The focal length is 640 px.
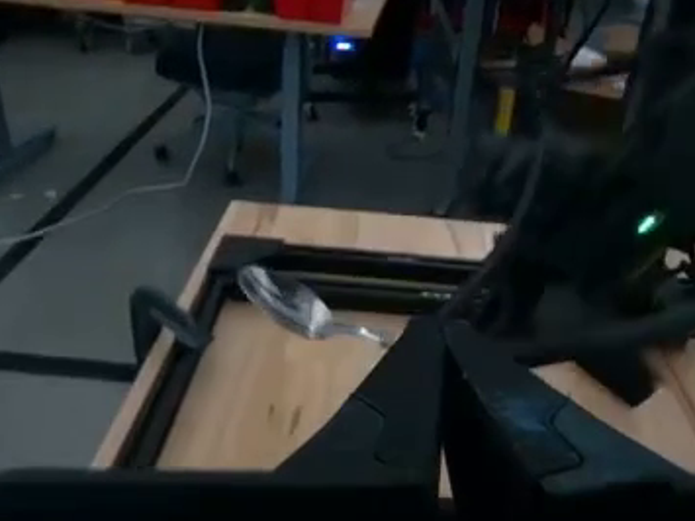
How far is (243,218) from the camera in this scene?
2.260 ft

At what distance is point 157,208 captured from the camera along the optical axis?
8.143 feet

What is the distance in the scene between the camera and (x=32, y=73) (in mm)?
3736

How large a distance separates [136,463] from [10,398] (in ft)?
4.660

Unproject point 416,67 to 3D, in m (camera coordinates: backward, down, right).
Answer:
(-3.381, -1.042, 0.373)

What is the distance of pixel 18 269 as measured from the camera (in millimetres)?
2100

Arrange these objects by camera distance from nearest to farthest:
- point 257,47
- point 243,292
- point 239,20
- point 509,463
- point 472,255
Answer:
1. point 509,463
2. point 243,292
3. point 472,255
4. point 239,20
5. point 257,47

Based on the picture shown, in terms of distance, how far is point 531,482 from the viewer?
60 millimetres

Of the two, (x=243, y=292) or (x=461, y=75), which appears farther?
(x=461, y=75)

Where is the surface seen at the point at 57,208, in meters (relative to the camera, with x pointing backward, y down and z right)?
(-2.449, -0.196, -1.083)

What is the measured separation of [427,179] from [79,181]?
1.452 m

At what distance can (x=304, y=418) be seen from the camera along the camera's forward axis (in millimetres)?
462

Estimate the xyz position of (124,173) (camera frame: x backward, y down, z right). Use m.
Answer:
(-2.715, -0.367, -0.930)

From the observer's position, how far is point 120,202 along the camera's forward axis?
250.0 centimetres

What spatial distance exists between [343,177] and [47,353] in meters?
1.415

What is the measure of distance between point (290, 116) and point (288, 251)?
1859 millimetres

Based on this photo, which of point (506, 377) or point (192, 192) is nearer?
point (506, 377)

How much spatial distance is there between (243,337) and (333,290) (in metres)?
0.089

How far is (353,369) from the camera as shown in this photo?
505mm

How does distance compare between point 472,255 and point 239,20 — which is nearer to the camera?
point 472,255

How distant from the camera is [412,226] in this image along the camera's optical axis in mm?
694

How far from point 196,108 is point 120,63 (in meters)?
0.928

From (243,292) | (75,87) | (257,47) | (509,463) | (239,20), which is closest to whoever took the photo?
(509,463)
